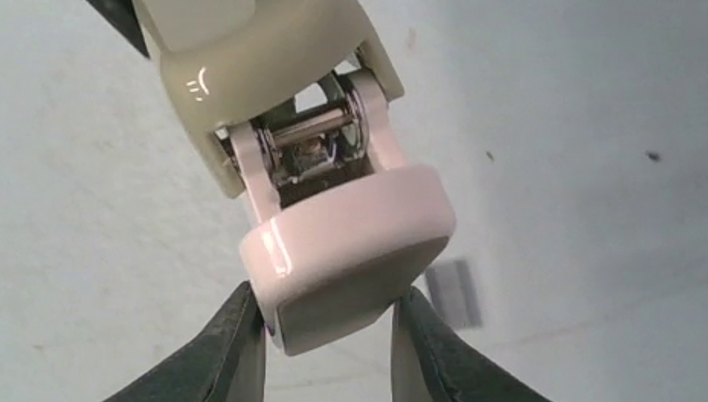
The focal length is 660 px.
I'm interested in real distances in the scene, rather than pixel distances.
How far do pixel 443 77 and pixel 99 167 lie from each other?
15.1 centimetres

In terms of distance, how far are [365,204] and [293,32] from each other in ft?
0.077

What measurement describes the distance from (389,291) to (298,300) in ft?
0.066

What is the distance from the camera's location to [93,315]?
0.282 metres

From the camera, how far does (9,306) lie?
293mm

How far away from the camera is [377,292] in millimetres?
103

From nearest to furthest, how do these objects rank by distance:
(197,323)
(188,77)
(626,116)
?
1. (188,77)
2. (626,116)
3. (197,323)

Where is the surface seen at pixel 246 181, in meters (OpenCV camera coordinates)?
(-0.014, -0.003, 0.086)

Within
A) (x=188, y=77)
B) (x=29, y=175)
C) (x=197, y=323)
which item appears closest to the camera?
(x=188, y=77)

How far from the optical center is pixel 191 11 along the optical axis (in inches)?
3.65

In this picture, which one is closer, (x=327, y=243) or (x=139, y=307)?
(x=327, y=243)

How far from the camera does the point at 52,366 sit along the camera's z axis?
287mm

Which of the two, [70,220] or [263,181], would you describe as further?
[70,220]

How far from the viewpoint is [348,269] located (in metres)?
0.088

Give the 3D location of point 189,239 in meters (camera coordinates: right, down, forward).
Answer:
(-0.069, 0.016, 0.273)

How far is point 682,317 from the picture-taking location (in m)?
0.229

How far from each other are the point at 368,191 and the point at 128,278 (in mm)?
218

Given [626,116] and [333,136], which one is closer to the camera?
[333,136]

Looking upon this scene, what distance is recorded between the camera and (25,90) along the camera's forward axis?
294 millimetres

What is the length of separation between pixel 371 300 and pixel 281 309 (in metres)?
0.019

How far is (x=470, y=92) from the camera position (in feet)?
0.814

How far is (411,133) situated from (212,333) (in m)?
0.158

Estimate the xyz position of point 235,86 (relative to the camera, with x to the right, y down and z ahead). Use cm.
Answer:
(-1.4, -1.4, 8.0)
